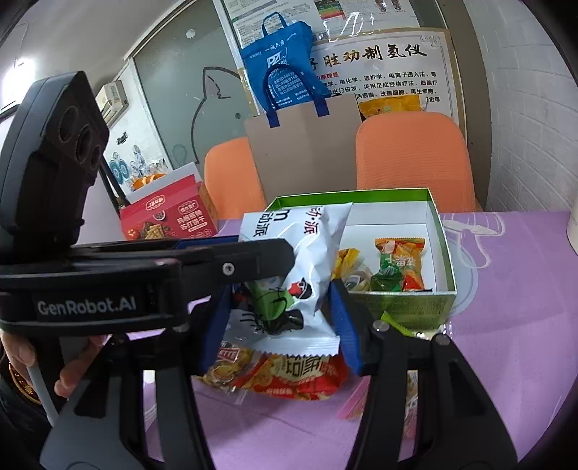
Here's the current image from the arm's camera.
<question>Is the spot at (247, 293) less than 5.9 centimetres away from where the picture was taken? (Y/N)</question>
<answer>N.</answer>
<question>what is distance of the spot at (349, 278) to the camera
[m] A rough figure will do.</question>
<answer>It's roughly 0.24 metres from the lens.</answer>
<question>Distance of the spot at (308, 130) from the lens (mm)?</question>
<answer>695 millimetres, roughly.</answer>
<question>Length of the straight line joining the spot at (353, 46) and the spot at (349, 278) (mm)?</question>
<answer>889 millimetres</answer>
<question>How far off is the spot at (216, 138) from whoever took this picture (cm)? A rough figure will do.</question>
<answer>It's 121 centimetres away.</answer>
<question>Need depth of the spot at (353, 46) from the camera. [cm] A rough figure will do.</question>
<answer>I'd say 62 centimetres.</answer>
